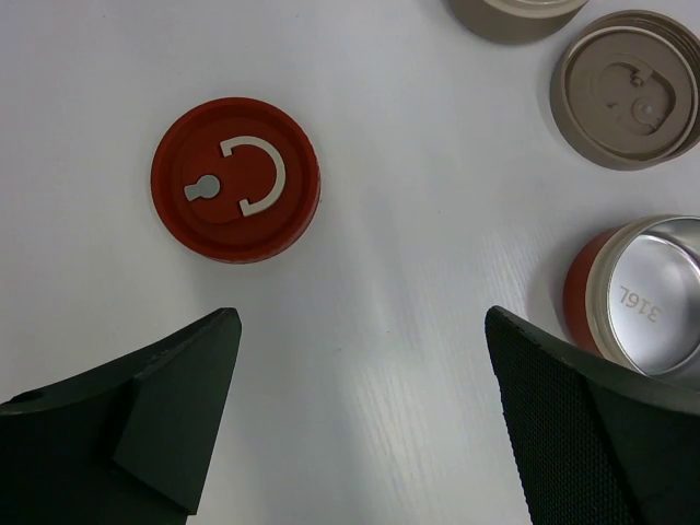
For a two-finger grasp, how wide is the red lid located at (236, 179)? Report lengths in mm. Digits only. 113
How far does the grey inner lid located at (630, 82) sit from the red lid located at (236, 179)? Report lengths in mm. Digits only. 302
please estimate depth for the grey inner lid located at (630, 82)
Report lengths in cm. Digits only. 32.0
